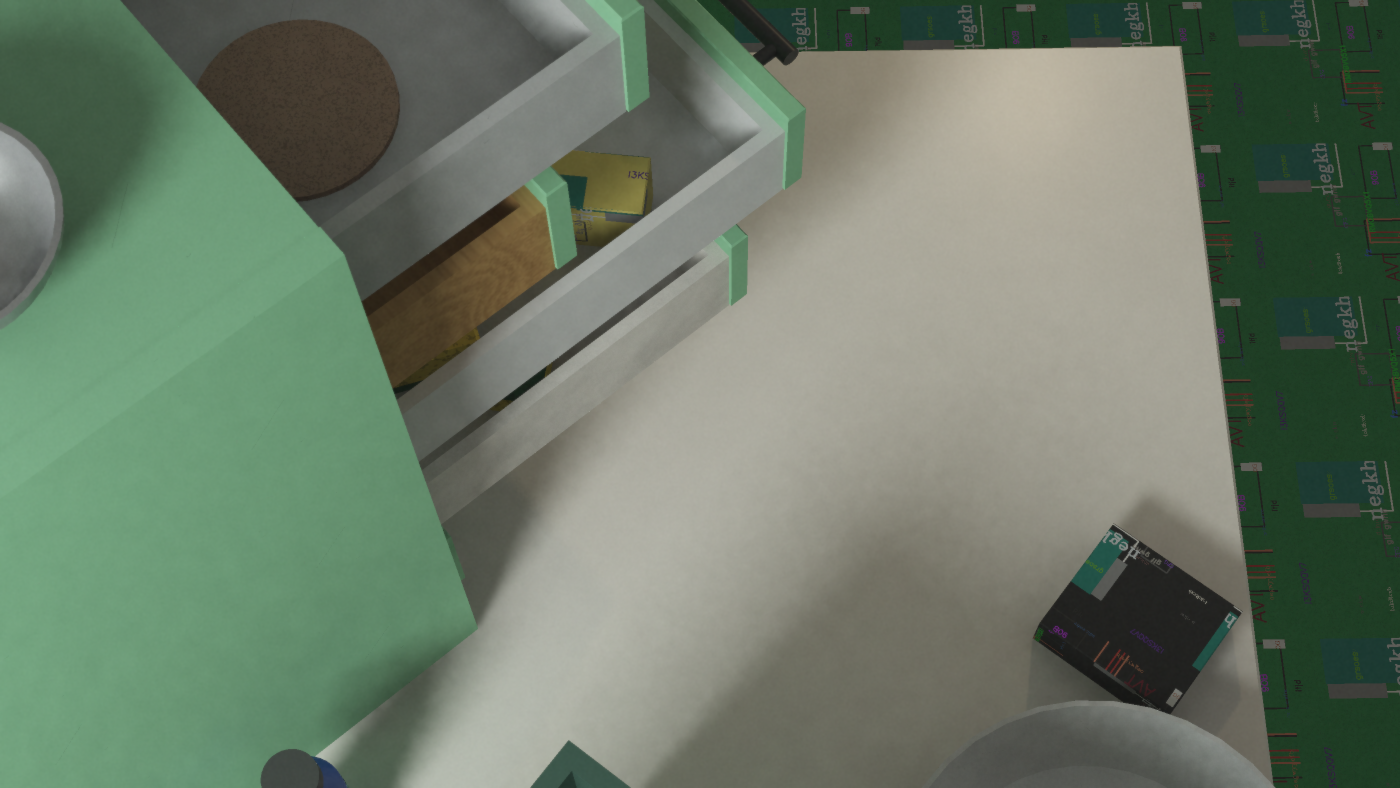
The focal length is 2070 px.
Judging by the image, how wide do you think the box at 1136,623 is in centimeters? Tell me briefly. Width-wise, the box at 1136,623 comes in at 8.8 centimeters.
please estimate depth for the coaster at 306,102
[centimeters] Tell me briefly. Along the camera's viewing axis, the coaster at 306,102 is 92.5 centimeters out.
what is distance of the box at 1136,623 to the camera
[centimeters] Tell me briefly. The distance between the lens and the box at 1136,623 is 119.3 centimeters.
